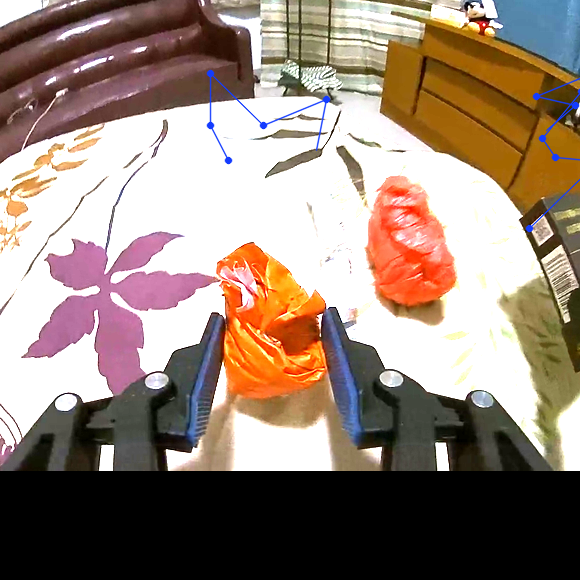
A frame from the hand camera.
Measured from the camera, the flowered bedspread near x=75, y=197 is 9.1 inches away.
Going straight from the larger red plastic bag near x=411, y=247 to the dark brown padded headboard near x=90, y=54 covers 83.2 inches.
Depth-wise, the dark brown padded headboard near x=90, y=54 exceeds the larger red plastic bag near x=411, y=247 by 49.2 inches.
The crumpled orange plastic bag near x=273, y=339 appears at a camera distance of 4.0 inches.
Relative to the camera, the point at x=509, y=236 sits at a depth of 7.9 inches.
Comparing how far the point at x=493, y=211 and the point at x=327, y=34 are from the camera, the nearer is the point at x=493, y=211.
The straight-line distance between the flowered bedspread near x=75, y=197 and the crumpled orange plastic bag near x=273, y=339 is 9.4 inches.
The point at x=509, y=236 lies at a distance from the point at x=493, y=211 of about 1.2 inches.
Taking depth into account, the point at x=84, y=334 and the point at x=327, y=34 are 83.9 inches apart.
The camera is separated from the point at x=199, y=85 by 58.5 inches.
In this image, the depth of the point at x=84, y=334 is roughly 5.5 inches.
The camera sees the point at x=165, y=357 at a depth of 5.4 inches.
